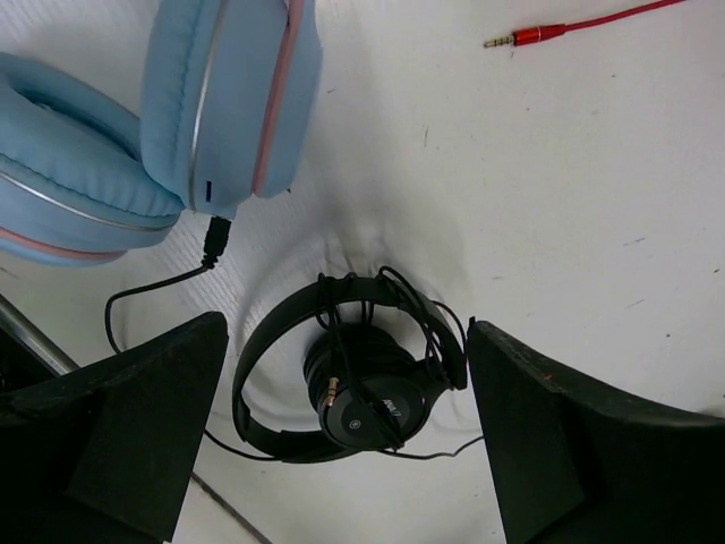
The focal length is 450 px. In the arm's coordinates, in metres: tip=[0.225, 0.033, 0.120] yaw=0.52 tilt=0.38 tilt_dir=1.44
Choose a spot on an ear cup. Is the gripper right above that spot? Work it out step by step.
Ear cup: pixel (76, 189)
Where the gripper would land: (304, 193)
Gap right in the image ≈ -0.081 m
Gap up in the image ≈ 0.040 m
Image right, in the arm's axes = (cos(yaw), sin(yaw)) = (cos(0.52), sin(0.52)) = (0.868, 0.497)
Image up, in the arm's axes = (-sin(yaw), cos(yaw)) = (-0.497, 0.868)
Move = gap right × image right + gap up × image up = -0.081 × (0.868, 0.497) + 0.040 × (-0.497, 0.868) = (-0.090, -0.006) m
Goal = tip + move = (0.225, 0.033) + (-0.090, -0.006) = (0.135, 0.027) m
Length of the move = √((-0.090)² + (-0.006)²) = 0.090 m
Lined up (within 0.02 m)? 0.090 ≥ 0.02, so no
